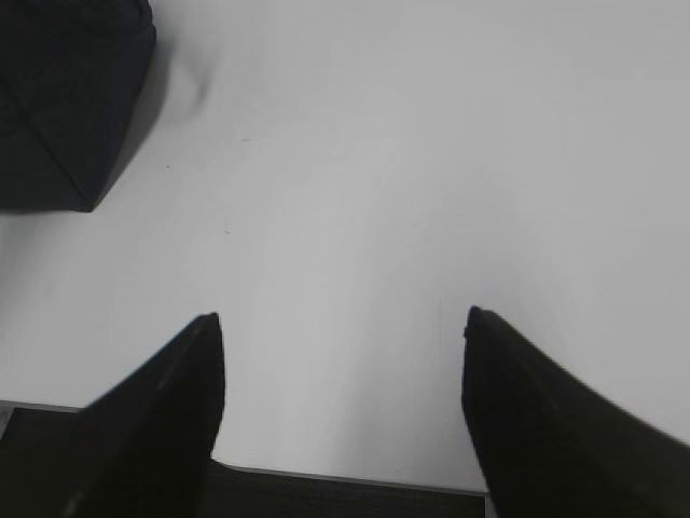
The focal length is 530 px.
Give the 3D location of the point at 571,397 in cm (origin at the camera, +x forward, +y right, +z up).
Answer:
(8.3, 3.5, -2.5)

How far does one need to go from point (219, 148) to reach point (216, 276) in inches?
5.09

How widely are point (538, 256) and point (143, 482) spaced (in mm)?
354

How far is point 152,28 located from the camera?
500 millimetres

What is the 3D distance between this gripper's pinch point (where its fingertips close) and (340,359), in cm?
23.8

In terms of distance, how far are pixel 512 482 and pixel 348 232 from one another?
319 millimetres

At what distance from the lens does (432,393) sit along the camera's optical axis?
13.30 inches

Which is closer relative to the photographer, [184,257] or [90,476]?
[90,476]

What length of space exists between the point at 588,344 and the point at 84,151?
15.49 inches

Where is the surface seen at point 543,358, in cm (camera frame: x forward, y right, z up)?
(9.4, 3.5, -2.1)

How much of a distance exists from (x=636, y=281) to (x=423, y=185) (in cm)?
16.8

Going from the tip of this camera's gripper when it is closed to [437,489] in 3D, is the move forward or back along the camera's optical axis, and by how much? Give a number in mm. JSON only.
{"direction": "forward", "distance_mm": 187}

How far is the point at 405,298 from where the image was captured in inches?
14.75

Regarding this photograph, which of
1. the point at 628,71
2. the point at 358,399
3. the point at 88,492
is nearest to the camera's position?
the point at 88,492

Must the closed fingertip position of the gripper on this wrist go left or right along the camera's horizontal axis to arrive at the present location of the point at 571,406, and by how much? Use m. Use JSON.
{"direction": "right", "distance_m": 0.035}

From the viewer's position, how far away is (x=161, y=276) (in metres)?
0.396

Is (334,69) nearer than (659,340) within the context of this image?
No

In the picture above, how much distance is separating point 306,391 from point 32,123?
0.260 metres

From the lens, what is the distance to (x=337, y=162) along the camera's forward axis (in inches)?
17.61

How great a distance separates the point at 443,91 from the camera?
48.5cm

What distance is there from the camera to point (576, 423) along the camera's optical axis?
0.076m

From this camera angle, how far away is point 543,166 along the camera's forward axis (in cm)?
43.1

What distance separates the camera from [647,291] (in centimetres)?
36.8

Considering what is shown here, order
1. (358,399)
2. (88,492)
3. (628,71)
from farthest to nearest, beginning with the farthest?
1. (628,71)
2. (358,399)
3. (88,492)

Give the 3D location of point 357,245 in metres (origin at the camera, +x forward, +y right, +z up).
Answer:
(0.401, 0.007, -0.005)

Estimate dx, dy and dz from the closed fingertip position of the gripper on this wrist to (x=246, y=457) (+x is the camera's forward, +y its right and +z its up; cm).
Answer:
(20.2, -6.0, -10.6)

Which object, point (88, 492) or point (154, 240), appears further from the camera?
point (154, 240)
